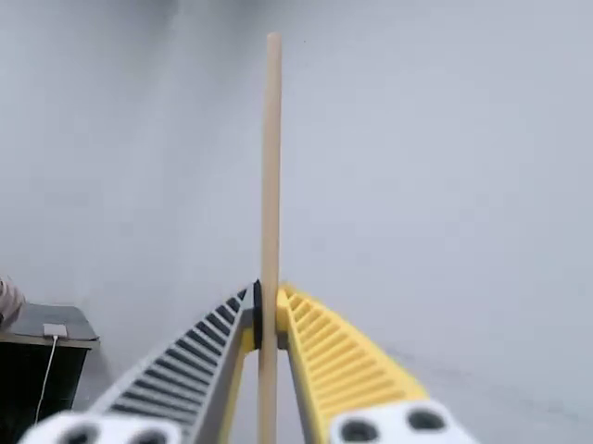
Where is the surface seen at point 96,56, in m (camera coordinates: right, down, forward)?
(-0.655, -0.555, 1.464)

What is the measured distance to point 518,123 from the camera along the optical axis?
0.659 meters

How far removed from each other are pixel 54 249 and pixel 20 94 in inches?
20.12

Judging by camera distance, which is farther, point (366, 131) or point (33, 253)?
point (33, 253)

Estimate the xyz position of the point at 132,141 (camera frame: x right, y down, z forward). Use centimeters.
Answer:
(-55.8, -27.3, 153.7)

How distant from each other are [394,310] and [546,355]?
0.237 meters

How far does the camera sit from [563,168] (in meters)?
0.596

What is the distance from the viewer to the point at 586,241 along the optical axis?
55.6 centimetres

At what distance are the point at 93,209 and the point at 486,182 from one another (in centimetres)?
128.4

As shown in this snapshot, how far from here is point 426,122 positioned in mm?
781

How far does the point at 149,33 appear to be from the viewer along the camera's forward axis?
1.547 metres

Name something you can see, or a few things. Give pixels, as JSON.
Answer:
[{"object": "single wooden chopstick", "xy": [271, 166]}]

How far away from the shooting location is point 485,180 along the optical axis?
0.675 meters

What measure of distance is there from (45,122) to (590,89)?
4.817 ft

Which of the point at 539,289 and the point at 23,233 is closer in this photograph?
the point at 539,289

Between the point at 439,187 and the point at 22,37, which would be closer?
the point at 439,187

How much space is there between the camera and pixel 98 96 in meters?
1.473

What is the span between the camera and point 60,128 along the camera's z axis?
142.0 centimetres
